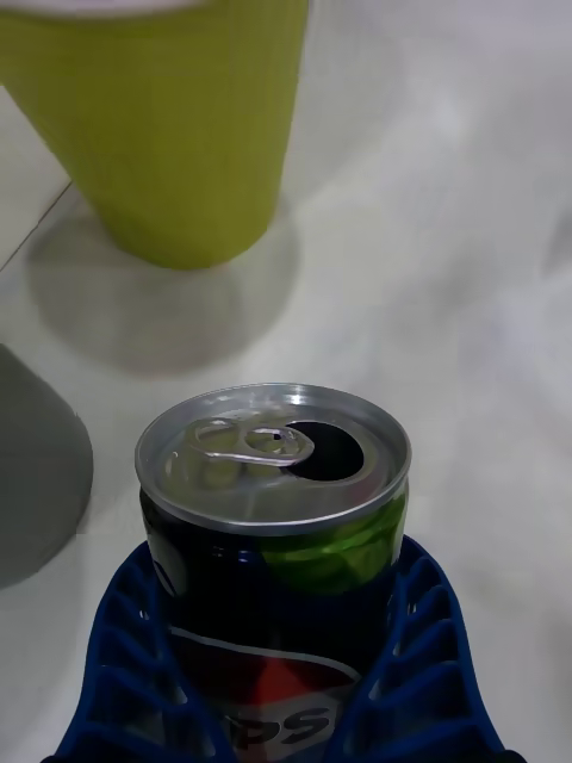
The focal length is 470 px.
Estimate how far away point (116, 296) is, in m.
0.384
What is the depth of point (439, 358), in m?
0.378
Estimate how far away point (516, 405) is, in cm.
36.9
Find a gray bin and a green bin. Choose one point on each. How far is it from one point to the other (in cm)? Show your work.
Gray bin: pixel (36, 466), depth ≈ 24.7 cm
Green bin: pixel (168, 131), depth ≈ 23.6 cm
Difference across the image ≈ 18.7 cm
Depth difference = 24.7 - 23.6 = 1.1 cm
Distance = √(difference across the image² + depth difference²) = √(18.7² + 1.1²) = 18.7 cm
